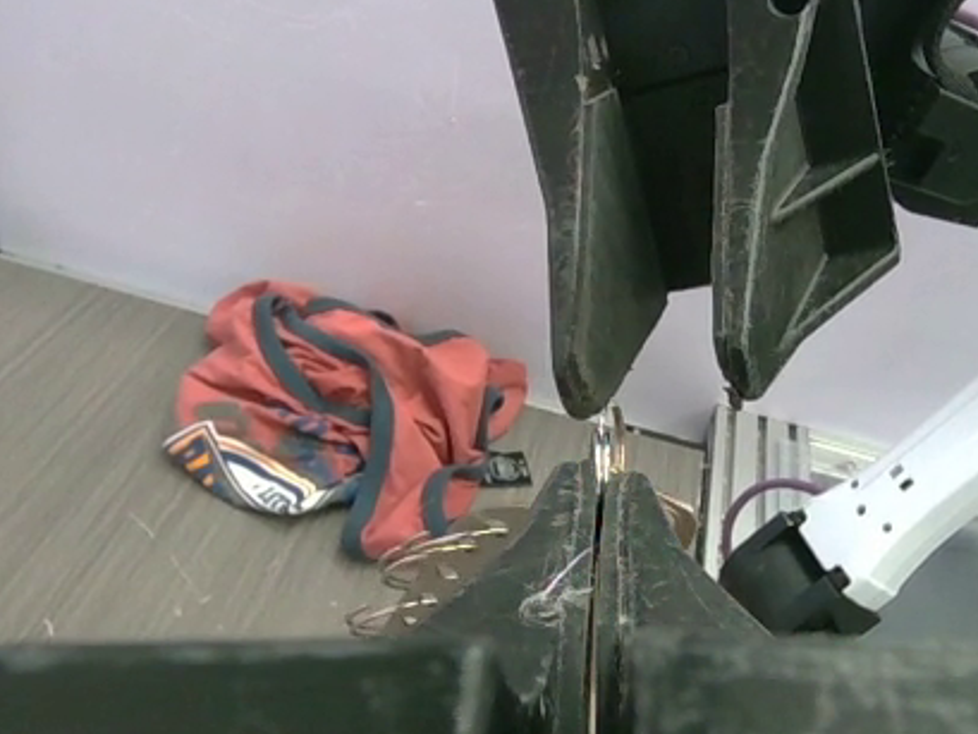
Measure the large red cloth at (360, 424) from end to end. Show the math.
True span ≈ 23.1 cm
Endpoints: (204, 357), (479, 475)
Span in pixels = √((479 - 204)² + (475 - 357)²) = 299 px
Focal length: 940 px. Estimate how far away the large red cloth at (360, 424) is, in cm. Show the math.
Depth = focal length × true span / span in pixels = 940 × 23.1 / 299 = 72.6 cm
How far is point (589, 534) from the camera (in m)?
0.111
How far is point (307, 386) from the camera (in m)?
0.710
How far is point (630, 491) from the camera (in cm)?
13.0
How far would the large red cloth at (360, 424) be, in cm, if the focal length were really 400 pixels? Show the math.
Depth = focal length × true span / span in pixels = 400 × 23.1 / 299 = 30.9 cm
